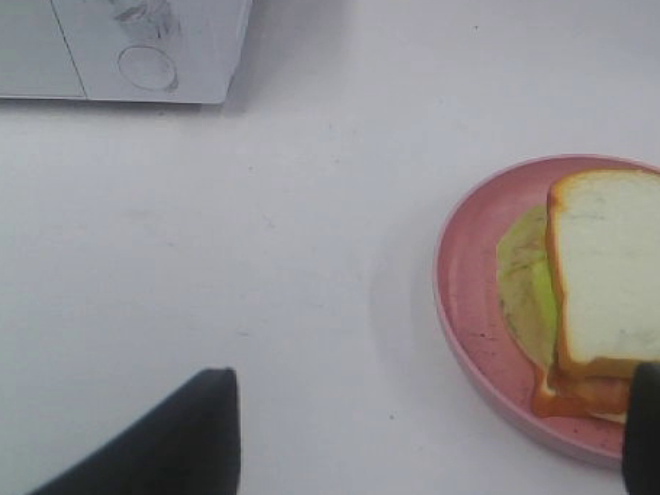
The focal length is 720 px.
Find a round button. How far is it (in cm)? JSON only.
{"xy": [145, 66], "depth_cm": 47.7}
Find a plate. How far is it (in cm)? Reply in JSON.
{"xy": [499, 370], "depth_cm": 40.1}
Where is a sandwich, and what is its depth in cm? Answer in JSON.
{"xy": [618, 273], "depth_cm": 38.8}
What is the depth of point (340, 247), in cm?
45.4
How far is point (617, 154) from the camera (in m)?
0.529
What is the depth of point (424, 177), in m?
0.499
